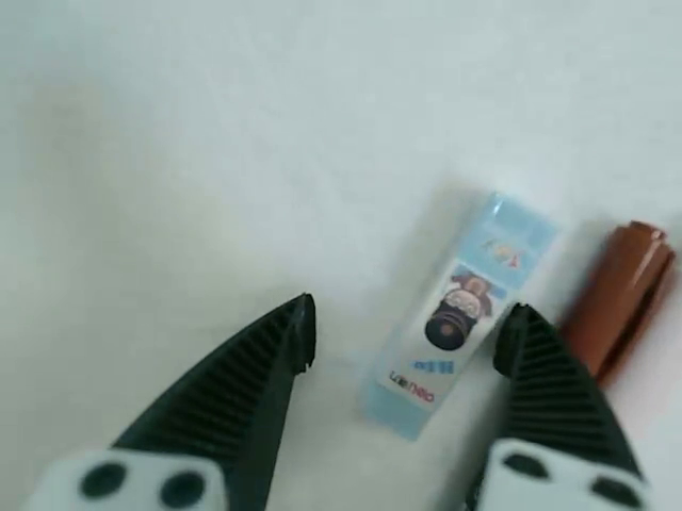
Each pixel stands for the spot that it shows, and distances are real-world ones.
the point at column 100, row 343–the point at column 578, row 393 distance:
14.6 cm.
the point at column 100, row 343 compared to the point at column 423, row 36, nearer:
The point at column 423, row 36.
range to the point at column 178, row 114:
15.0 cm.
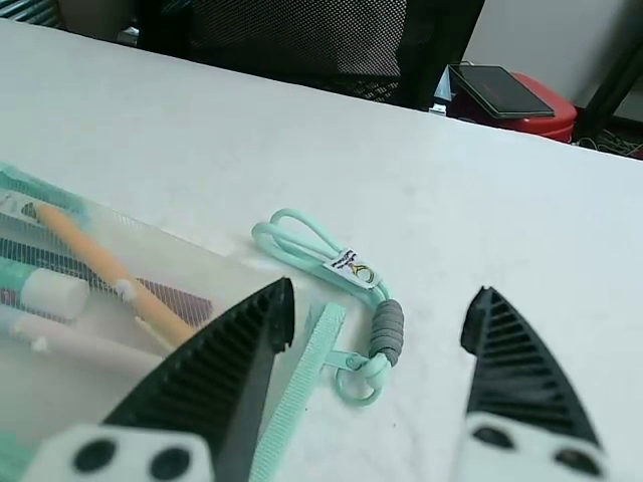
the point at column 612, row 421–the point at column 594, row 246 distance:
15.8 cm.
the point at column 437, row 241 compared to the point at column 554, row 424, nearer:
The point at column 554, row 424.
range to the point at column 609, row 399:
26.0 cm.
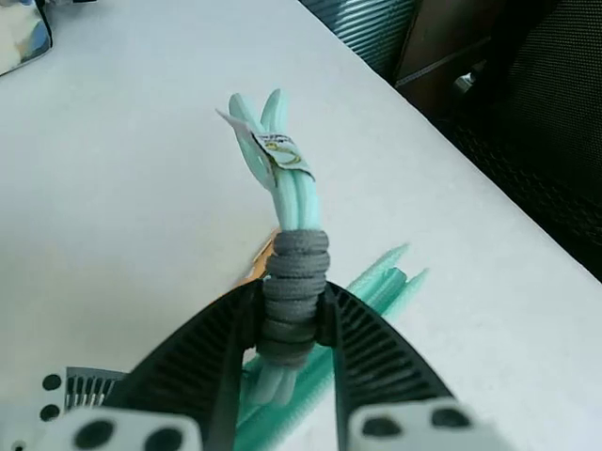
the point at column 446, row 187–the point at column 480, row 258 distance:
8.4 cm.
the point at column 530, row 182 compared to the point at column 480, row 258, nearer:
The point at column 480, row 258.
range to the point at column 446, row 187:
45.6 cm.
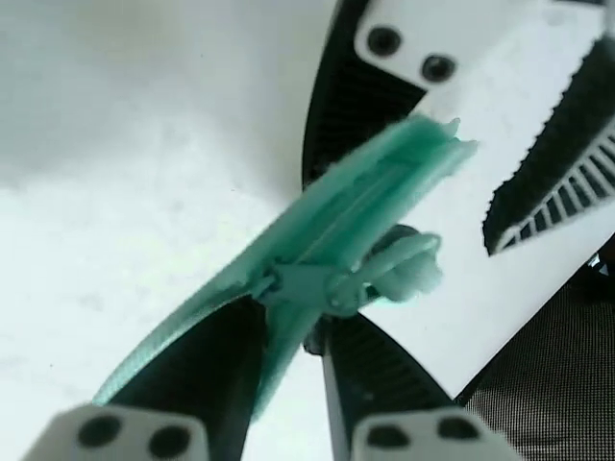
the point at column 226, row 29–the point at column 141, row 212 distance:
10.5 cm.
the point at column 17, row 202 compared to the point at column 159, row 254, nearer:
The point at column 17, row 202.
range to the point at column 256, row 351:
11.2 cm.
